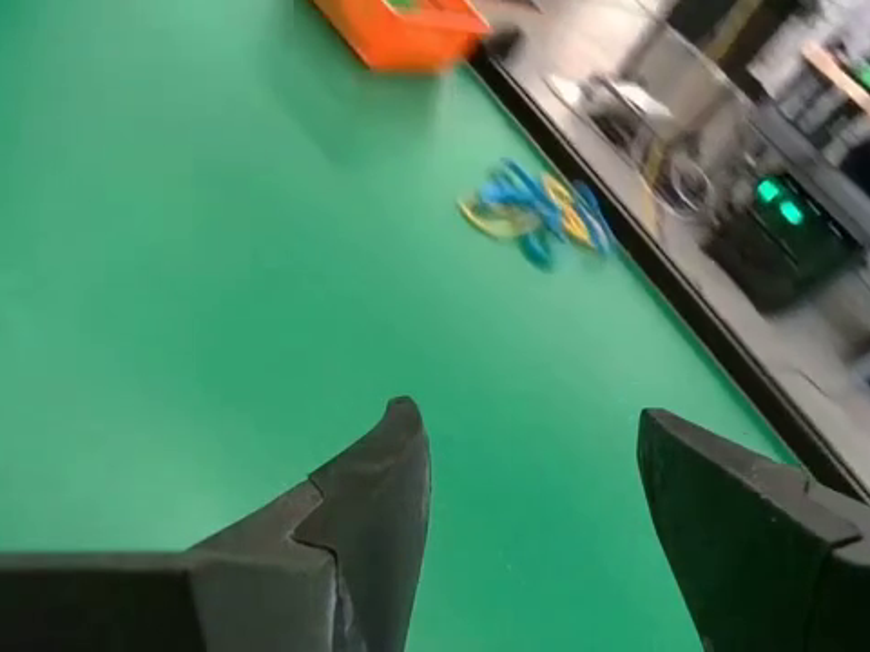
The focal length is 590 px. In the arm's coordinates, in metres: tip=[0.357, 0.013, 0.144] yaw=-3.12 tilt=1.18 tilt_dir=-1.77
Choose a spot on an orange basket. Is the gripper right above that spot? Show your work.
Orange basket: pixel (412, 38)
Going straight down, the gripper lands at: (316, 643)
Error right in the picture ≈ -0.027 m (measured in the arm's xy plane; from this camera angle, the point appears right of the landing spot)
Error up in the picture ≈ 0.419 m
Picture right, in the arm's axes = (cos(yaw), sin(yaw)) = (cos(-3.12), sin(-3.12)) = (-1.000, -0.022)
Picture up, in the arm's axes = (-sin(yaw), cos(yaw)) = (0.022, -1.000)
Move = error right · picture right + error up · picture up = -0.027 · (-1.000, -0.022) + 0.419 · (0.022, -1.000) = (0.036, -0.418) m
New position = tip + move = (0.357, 0.013) + (0.036, -0.418) = (0.393, -0.405) m
Distance to move = √(0.036² + (-0.418)²) = 0.420 m
Lined up (within 0.02 m)? 0.420 ≥ 0.02, so no
